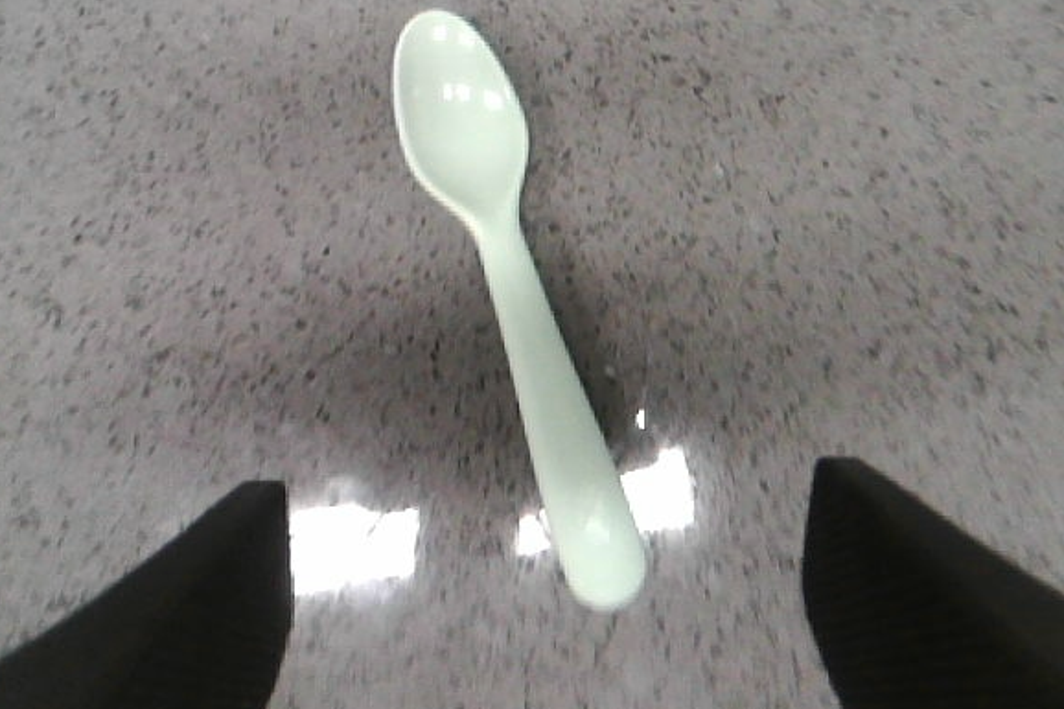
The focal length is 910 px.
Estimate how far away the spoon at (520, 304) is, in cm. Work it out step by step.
Physical size ~ 15.9 cm
Endpoints: (423, 14), (621, 606)
Apparent size = sqrt((621 - 423)**2 + (606 - 14)**2) = 624 px
Depth = focal length * physical size / apparent size = 910 * 15.9 / 624 = 23.2 cm
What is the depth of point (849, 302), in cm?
24.9
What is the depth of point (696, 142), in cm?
24.9
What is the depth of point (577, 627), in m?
0.238
